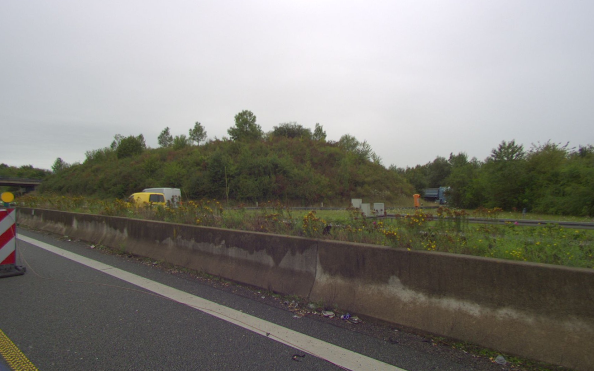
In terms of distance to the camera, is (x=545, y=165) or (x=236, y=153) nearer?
(x=545, y=165)

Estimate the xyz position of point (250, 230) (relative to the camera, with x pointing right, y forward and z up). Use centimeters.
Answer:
(-84, 645, -80)

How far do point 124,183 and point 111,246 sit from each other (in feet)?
216

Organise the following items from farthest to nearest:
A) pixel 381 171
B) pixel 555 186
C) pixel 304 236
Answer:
pixel 381 171
pixel 555 186
pixel 304 236

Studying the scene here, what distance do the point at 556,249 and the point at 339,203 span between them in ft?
188

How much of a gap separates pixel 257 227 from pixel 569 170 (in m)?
35.4

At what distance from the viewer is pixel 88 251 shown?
8.66 meters

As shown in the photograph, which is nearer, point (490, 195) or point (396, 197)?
point (490, 195)

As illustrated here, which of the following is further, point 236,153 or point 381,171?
point 381,171

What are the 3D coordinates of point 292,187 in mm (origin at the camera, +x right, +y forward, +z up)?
(-747, 58540, -338)

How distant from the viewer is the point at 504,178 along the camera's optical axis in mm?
37286

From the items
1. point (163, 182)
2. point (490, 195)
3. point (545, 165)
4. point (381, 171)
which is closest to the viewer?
point (545, 165)

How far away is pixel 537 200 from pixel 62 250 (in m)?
39.1

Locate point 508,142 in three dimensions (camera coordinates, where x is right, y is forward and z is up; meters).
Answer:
(22.52, 39.72, 4.48)

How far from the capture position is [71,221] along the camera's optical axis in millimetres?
11363

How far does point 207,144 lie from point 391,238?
76.6 m

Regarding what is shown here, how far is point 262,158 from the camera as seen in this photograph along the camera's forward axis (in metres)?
67.6

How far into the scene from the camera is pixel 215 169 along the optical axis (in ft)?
187

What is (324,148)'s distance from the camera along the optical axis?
7645 centimetres

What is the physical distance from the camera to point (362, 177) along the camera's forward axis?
6710 centimetres

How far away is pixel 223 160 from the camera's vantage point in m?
59.3

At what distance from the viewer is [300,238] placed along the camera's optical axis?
6146mm

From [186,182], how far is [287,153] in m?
21.0
